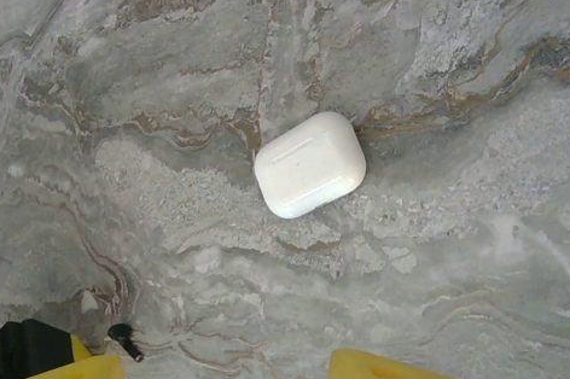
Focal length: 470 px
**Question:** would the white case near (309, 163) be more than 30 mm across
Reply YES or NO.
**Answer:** YES

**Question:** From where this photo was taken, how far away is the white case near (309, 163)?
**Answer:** 24.0 cm

